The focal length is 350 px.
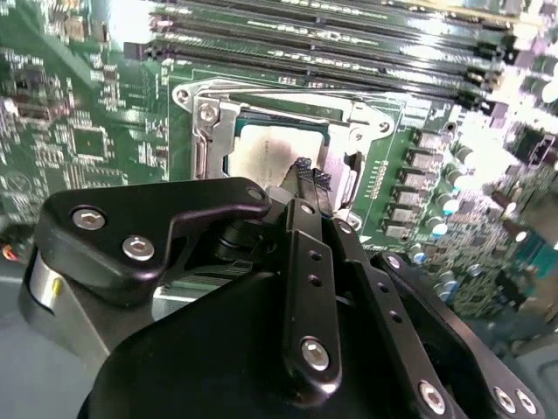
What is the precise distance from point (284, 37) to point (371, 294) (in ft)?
0.356

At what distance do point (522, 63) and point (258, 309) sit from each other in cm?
14.0

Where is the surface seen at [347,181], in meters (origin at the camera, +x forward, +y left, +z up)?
(0.164, -0.032, 0.013)

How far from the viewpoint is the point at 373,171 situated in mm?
176

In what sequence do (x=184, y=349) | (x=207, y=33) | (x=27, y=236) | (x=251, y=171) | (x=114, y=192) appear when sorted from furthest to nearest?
(x=27, y=236)
(x=251, y=171)
(x=207, y=33)
(x=114, y=192)
(x=184, y=349)

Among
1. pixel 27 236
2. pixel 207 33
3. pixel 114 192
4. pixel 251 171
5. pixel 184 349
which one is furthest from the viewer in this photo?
pixel 27 236

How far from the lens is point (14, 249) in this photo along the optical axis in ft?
0.589

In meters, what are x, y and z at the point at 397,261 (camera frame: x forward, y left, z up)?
(0.120, -0.041, -0.018)

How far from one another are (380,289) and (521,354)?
0.141 metres

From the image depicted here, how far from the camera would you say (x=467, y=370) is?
8.5 centimetres

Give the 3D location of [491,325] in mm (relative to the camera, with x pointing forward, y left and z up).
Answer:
(231, -142, -78)

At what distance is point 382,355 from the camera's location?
0.073 m

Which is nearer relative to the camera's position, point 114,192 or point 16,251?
point 114,192

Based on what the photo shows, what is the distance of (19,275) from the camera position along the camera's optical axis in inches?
8.07

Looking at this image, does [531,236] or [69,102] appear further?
[531,236]

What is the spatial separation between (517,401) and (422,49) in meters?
0.129

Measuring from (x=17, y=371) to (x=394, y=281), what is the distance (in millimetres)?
175

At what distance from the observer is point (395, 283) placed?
110 mm

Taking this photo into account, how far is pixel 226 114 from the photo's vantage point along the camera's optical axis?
6.05 inches

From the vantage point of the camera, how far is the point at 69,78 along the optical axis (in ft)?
0.498

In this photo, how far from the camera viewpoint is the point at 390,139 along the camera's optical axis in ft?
0.548

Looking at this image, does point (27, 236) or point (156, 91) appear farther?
point (27, 236)

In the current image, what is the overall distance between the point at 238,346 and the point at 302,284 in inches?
0.79
